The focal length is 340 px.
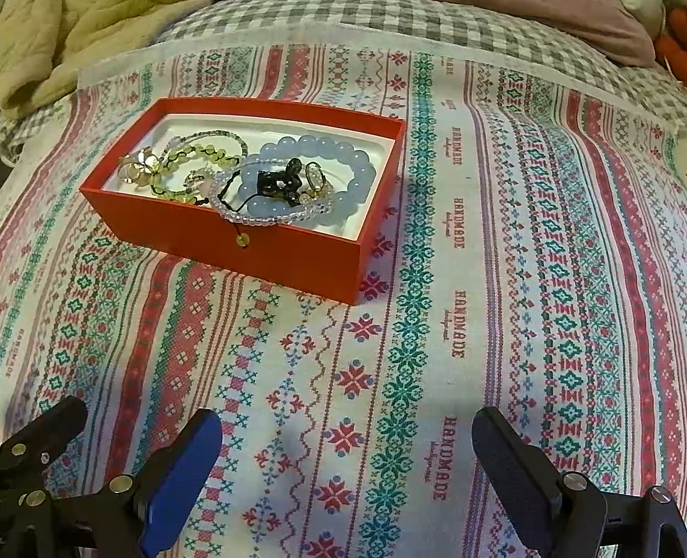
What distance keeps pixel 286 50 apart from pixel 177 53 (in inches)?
5.05

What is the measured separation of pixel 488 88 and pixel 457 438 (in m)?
0.31

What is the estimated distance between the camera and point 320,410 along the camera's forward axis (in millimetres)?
152

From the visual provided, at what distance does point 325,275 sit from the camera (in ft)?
0.52

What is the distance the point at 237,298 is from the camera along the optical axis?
0.586 feet

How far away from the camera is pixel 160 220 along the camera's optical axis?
16.2 cm

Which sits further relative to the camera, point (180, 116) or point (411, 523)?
point (180, 116)

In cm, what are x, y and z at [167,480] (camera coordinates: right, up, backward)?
(-4.5, -4.9, -6.7)

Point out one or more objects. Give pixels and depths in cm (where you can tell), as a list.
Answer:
- green bead strand (201, 148)
- pale blue bead bracelet (346, 161)
- patterned cloth (513, 316): 16.8 cm
- open red box (279, 255): 15.6 cm
- clear bead strand (257, 219)

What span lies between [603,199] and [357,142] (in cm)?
20.1

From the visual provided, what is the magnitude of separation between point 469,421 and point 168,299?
173mm

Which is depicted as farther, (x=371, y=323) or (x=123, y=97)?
(x=123, y=97)

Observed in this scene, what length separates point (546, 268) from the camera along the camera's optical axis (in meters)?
0.18

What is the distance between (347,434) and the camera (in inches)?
5.77

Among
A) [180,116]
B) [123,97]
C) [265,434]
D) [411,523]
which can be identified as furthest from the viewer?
[123,97]

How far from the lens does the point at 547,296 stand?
6.84 inches

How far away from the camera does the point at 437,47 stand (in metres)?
0.28

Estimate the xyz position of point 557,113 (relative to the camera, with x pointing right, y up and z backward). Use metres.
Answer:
(0.214, 0.176, -0.272)
